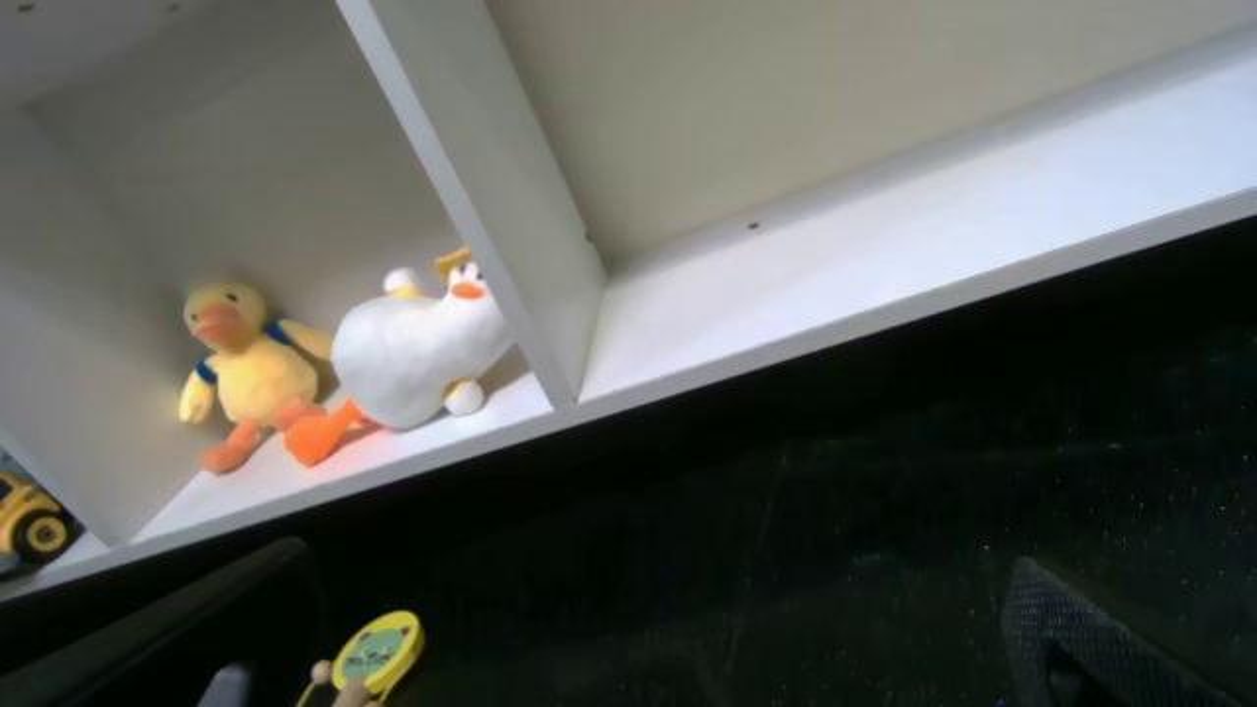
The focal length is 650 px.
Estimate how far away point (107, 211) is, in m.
0.444
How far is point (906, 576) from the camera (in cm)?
27.3
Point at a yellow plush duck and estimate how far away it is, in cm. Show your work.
Pixel: (260, 372)
Edges: (252, 450), (258, 293)
Apparent span = √((258 - 252)² + (450 - 293)²) = 157 px
True span ≈ 11.1 cm
Depth = focal length · true span / apparent span = 650 · 11.1 / 157 = 46.0 cm
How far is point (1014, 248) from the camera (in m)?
0.283
